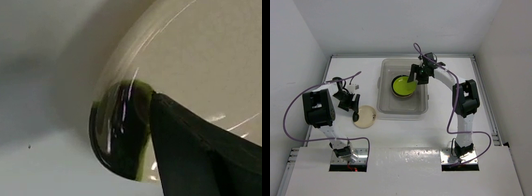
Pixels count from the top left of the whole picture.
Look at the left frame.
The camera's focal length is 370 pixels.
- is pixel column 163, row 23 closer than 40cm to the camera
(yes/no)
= Yes
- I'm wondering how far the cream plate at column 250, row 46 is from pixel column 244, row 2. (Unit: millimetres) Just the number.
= 29
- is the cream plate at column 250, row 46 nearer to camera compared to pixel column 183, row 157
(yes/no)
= No
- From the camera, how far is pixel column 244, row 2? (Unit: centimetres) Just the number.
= 15.7
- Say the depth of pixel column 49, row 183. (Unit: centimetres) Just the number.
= 20.8
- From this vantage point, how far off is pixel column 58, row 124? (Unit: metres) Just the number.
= 0.174
